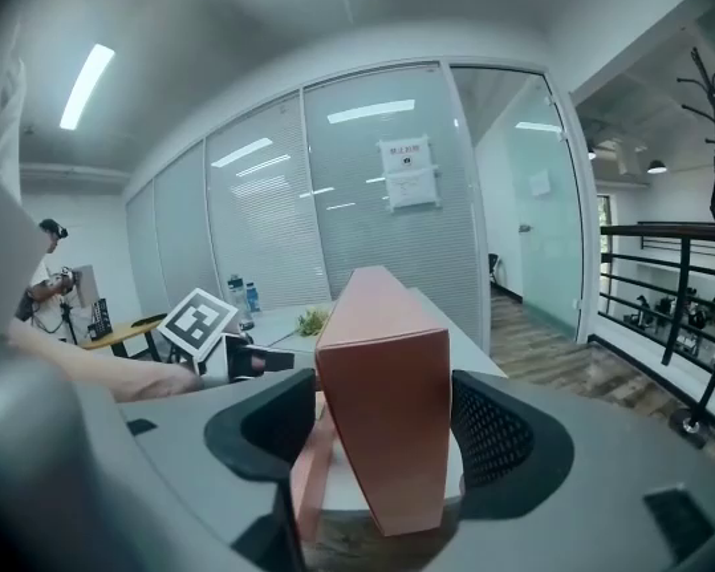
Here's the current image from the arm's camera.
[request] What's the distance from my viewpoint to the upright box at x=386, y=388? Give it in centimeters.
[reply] The upright box at x=386, y=388 sits about 8.0 cm away.
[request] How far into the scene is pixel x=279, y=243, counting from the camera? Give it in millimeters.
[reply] It's roughly 1485 mm from the lens.
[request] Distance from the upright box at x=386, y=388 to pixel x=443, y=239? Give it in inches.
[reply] It comes to 52.3 in.
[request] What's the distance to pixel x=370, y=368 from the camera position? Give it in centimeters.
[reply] The depth is 7.9 cm.
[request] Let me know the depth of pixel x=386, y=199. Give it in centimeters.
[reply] 124.8 cm or so.
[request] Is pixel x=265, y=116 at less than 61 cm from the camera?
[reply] nope
